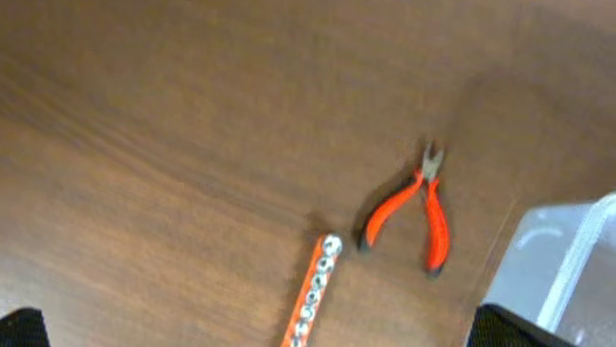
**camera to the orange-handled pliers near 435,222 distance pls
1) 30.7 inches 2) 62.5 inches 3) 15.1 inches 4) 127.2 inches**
3

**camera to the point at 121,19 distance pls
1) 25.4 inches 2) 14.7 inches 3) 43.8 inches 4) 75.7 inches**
2

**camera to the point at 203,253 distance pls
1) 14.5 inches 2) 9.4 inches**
1

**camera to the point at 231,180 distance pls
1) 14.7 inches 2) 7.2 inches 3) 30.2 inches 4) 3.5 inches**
1

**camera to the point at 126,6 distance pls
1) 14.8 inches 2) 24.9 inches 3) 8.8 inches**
1

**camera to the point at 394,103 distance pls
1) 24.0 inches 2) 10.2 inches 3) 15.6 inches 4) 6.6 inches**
3

